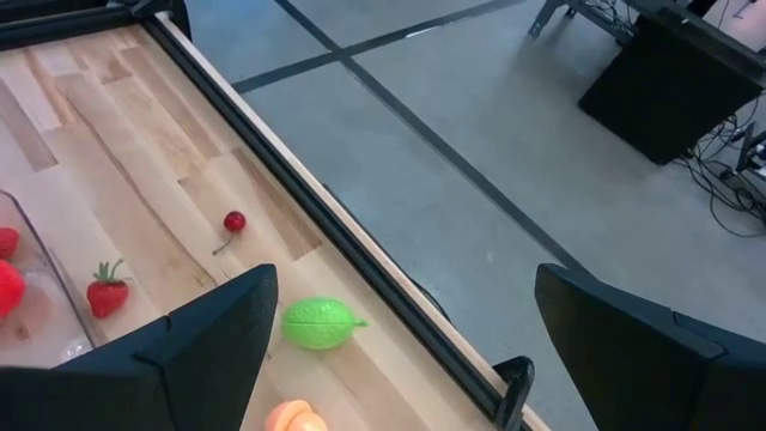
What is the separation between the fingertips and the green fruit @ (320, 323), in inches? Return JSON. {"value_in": 10.8}
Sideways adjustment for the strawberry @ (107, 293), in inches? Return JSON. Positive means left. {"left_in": 10.1}
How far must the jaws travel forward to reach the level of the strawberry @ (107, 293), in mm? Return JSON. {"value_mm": 202}
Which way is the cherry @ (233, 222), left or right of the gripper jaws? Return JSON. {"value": "left"}
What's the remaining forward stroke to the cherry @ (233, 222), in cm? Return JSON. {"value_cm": 29.8}
